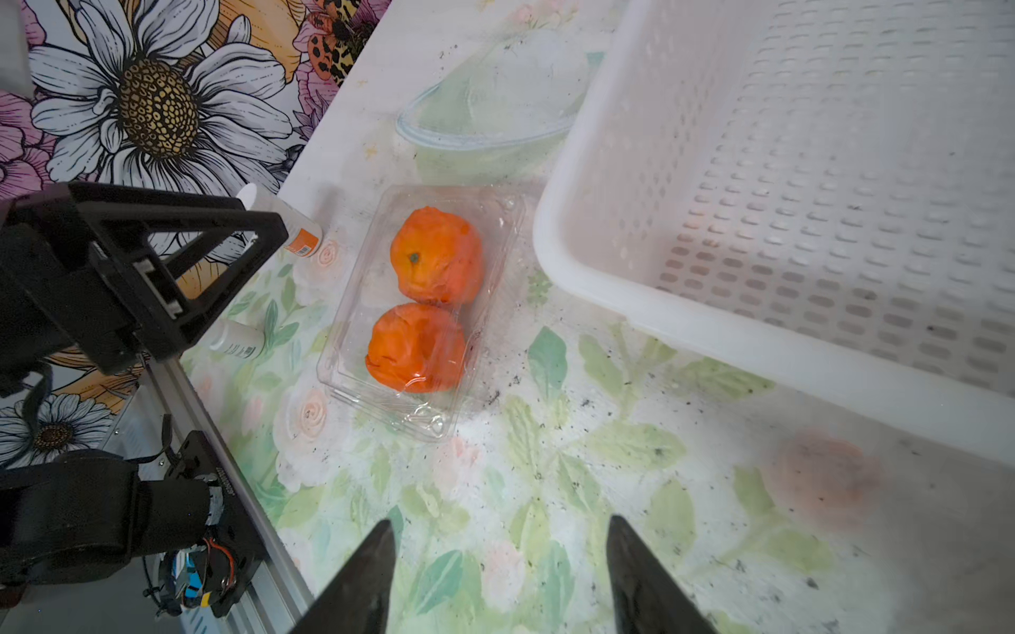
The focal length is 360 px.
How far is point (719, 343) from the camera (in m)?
0.137
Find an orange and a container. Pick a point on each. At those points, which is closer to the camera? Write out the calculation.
Orange: at (435, 245), depth ≈ 28.1 cm
Container: at (495, 207), depth ≈ 32.7 cm
Comparison: 28.1 < 32.7
Answer: orange
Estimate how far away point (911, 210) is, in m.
0.195
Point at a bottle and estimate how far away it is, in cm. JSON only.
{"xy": [258, 199], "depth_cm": 36.2}
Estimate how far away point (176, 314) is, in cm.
18.4
